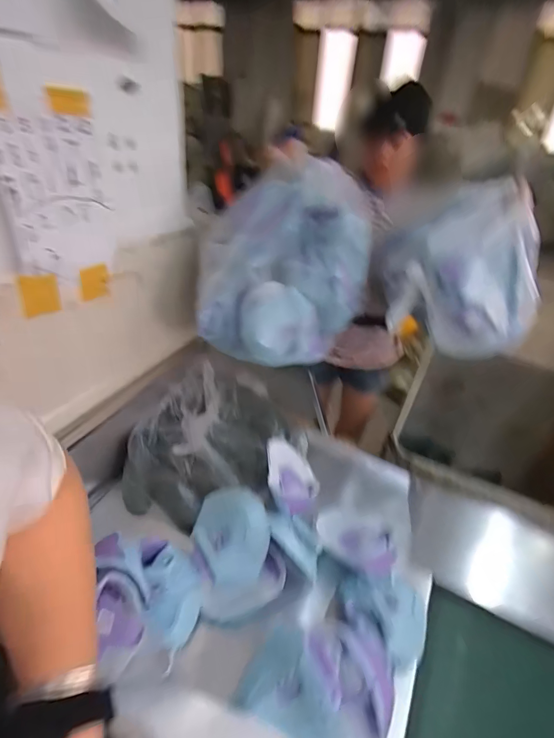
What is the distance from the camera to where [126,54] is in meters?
0.638

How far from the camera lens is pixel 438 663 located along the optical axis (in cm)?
70.9

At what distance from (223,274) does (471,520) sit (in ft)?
2.654

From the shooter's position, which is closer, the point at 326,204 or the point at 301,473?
the point at 326,204

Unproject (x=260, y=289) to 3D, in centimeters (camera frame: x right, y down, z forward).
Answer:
(-3.1, -14.7, 71.3)

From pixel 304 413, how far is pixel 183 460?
13.46 inches

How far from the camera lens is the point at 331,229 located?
2.346 feet

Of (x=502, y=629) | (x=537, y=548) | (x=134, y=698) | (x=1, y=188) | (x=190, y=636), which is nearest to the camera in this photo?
(x=1, y=188)

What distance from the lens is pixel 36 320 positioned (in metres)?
0.622

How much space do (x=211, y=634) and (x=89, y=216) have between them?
27.88 inches

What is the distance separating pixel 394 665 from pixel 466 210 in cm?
86.2

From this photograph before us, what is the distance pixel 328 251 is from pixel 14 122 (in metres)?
0.502

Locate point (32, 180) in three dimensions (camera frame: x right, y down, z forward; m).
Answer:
(-0.341, -0.264, 0.540)

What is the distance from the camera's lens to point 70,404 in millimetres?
776

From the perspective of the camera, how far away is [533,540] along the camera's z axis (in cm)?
86.3

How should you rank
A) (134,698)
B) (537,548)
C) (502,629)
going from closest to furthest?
(134,698) < (502,629) < (537,548)

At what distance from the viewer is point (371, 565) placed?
2.224ft

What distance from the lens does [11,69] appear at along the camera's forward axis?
0.559m

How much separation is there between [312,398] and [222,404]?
0.766 feet

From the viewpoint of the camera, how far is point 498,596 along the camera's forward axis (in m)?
0.873

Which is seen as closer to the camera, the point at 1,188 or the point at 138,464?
the point at 1,188

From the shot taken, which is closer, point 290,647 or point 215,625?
point 290,647

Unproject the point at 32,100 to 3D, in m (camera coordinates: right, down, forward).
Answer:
(-0.384, -0.422, 0.609)
